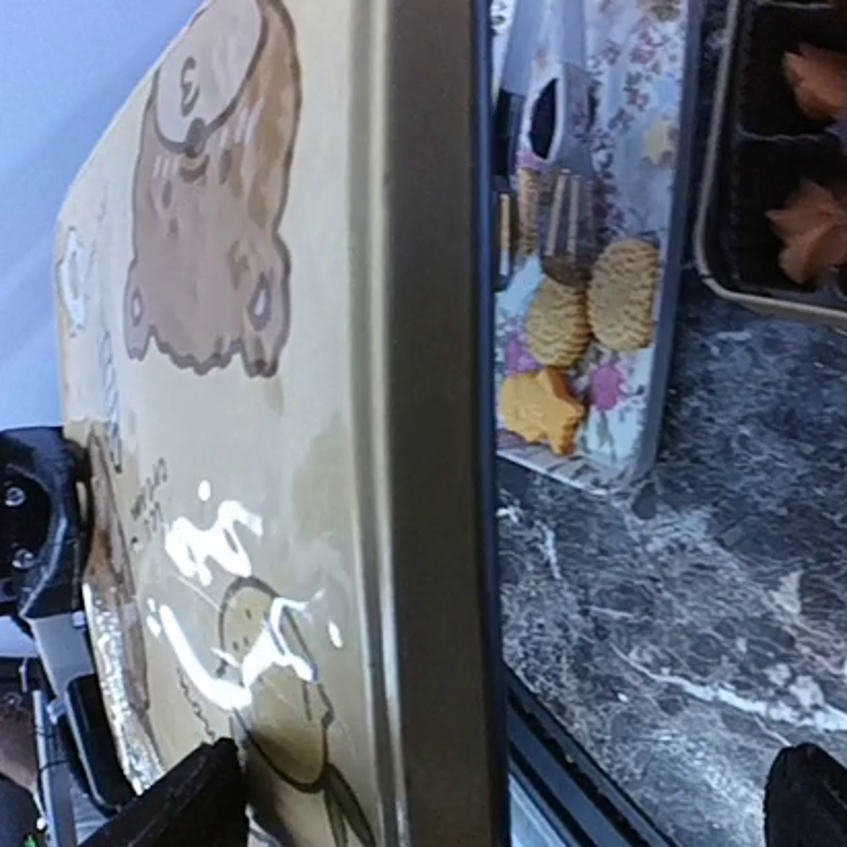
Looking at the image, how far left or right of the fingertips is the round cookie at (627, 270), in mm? Right by 50 millimeters
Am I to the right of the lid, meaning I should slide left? Yep
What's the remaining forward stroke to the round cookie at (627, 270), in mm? Around 226 millimeters
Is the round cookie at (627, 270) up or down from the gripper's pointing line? Up
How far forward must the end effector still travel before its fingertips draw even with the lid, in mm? Around 13 millimeters
